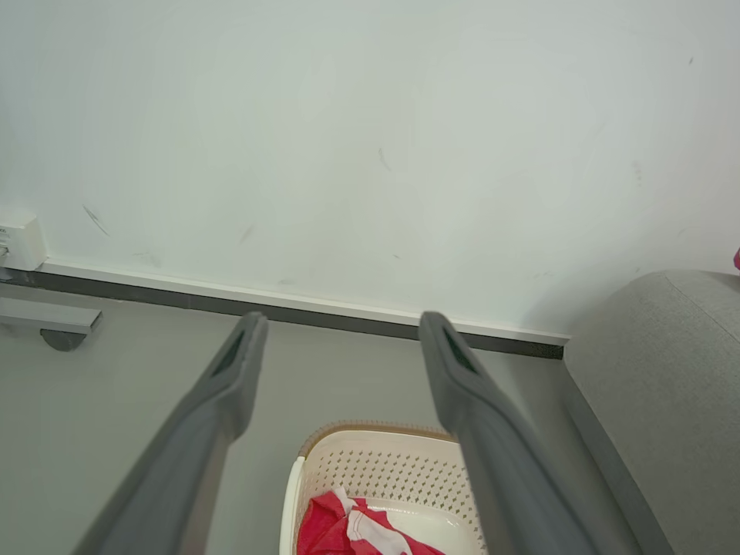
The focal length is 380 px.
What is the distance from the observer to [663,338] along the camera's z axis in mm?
557

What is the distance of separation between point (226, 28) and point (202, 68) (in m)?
0.06

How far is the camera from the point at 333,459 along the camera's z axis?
1.532 ft

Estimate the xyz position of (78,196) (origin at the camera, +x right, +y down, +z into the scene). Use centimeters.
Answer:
(-49.5, -14.0, 59.1)

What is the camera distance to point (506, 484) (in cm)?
6.2

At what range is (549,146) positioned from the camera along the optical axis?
62.7 cm

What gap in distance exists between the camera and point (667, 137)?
0.64 m

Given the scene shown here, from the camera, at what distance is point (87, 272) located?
0.66 metres

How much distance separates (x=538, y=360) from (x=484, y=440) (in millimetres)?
915

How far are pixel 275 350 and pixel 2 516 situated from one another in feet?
1.45

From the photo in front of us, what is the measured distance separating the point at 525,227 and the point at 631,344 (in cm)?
25.2

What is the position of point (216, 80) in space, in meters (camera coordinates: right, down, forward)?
(-0.219, -0.282, 0.524)

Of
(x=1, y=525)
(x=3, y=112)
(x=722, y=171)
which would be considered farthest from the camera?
(x=722, y=171)

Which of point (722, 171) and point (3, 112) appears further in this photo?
point (722, 171)

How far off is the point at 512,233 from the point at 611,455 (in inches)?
15.57

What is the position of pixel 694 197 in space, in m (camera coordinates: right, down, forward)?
(0.571, -0.141, 0.702)

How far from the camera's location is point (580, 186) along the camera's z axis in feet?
2.21

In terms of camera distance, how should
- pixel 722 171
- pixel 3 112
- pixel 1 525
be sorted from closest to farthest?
pixel 1 525 → pixel 3 112 → pixel 722 171

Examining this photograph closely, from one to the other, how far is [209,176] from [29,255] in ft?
1.18

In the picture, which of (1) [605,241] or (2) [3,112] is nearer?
(2) [3,112]

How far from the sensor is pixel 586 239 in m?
0.74

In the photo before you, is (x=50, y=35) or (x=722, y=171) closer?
(x=50, y=35)

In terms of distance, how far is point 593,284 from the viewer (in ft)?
2.62
